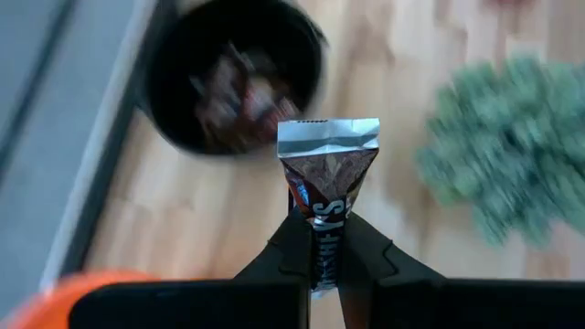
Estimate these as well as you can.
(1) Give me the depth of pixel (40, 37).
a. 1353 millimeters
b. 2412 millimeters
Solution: a
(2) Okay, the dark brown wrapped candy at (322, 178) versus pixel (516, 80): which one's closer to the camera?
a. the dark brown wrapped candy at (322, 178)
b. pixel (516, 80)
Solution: a
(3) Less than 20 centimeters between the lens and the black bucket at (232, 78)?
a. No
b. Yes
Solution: a
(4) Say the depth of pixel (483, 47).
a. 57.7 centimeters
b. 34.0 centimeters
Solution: b
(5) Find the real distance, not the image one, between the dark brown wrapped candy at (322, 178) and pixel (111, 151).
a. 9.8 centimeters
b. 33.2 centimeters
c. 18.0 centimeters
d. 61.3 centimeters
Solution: b
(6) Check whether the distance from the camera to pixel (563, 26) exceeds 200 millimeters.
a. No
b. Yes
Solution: b
